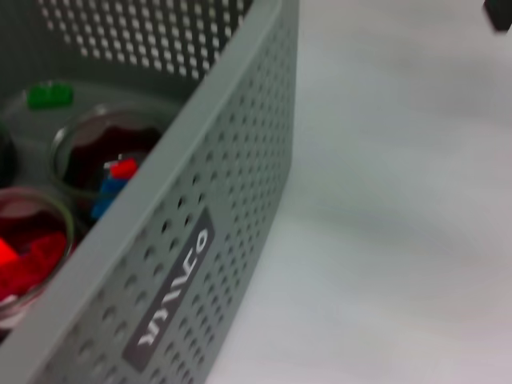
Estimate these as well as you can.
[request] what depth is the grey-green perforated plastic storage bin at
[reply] 14.5 centimeters
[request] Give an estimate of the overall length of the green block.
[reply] 3.4 centimeters
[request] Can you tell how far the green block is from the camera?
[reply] 36.8 centimeters
